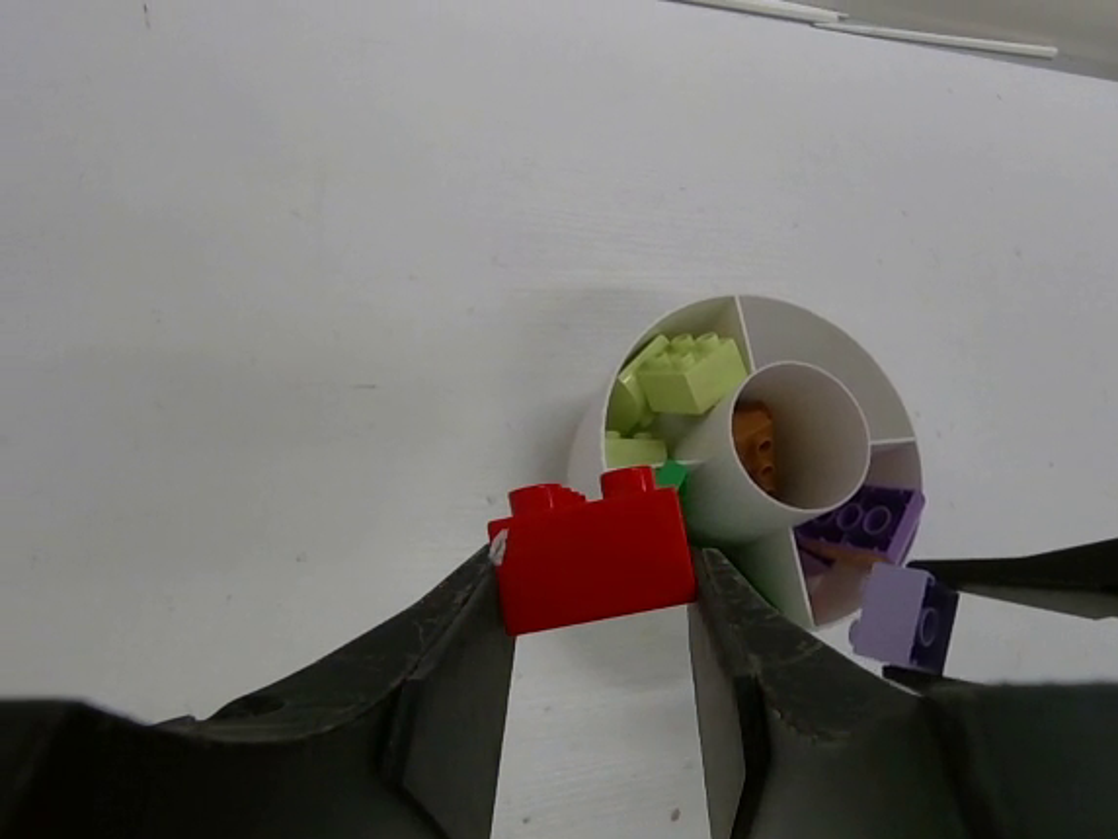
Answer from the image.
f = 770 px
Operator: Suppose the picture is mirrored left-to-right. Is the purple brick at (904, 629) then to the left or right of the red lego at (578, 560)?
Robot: left
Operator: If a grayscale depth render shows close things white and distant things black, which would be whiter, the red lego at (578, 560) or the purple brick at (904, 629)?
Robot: the red lego
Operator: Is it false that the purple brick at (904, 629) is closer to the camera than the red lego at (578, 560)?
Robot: yes
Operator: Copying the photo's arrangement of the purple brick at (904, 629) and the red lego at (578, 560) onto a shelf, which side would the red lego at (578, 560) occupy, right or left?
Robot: left
